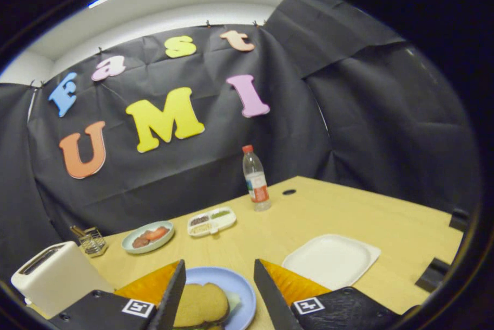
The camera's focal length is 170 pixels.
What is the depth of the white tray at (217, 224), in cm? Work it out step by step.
Physical size ≈ 16.7 cm
Edge pixels: (187, 230), (235, 214)
Apparent size = √((235 - 187)² + (230 - 214)²) = 51 px
Depth = focal length × physical size / apparent size = 170 × 16.7 / 51 = 55.7 cm
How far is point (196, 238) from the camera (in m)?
0.488
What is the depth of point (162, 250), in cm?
45.5
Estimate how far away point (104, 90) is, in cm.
65.9
